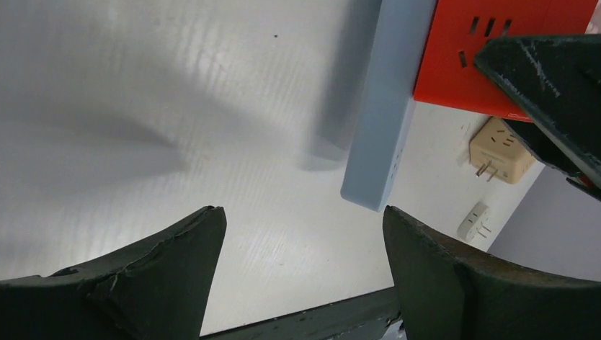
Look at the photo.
Seen from the camera, pixel (156, 235) lies at a depth of 0.10 m.
Seen from the camera, pixel (24, 155) lies at a depth of 0.13 m.
Seen from the camera, pixel (561, 243) lies at a depth of 0.69 m.
Pixel (121, 137) lies at roughly 0.15 m from the camera.
